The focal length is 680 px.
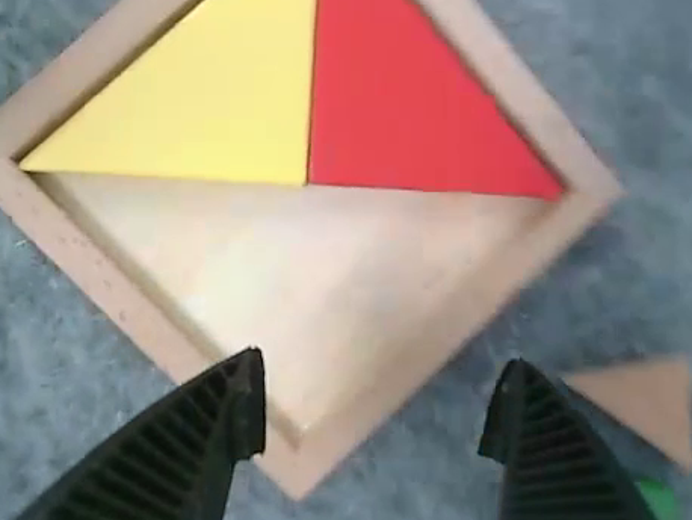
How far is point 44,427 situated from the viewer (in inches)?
6.83

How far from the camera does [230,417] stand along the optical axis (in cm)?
11.0

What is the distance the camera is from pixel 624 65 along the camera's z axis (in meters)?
0.194

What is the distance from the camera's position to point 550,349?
0.196 m

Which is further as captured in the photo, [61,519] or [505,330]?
[505,330]

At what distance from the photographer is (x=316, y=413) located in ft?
0.602

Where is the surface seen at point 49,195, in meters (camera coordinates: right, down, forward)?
(-0.074, -0.016, 0.169)

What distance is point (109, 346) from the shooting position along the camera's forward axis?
0.175m

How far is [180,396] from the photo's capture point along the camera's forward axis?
0.354 feet

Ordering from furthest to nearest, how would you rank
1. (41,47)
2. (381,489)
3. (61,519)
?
1. (381,489)
2. (41,47)
3. (61,519)

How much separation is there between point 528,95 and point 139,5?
10.3 centimetres

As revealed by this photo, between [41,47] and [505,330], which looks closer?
[41,47]

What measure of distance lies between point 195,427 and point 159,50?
0.339ft

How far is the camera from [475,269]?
18.8 cm

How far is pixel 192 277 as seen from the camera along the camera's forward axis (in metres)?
0.177

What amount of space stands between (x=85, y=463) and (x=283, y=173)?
0.098 metres

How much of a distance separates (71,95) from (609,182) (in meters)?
0.141

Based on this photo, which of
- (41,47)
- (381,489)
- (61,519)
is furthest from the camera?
(381,489)

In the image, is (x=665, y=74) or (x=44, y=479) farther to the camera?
(x=665, y=74)

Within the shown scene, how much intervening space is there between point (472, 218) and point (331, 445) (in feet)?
0.236

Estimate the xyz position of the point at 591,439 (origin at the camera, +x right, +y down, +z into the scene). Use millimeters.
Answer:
(36, 27, 102)

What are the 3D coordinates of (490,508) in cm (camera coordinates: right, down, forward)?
(4.1, 7.1, 19.6)
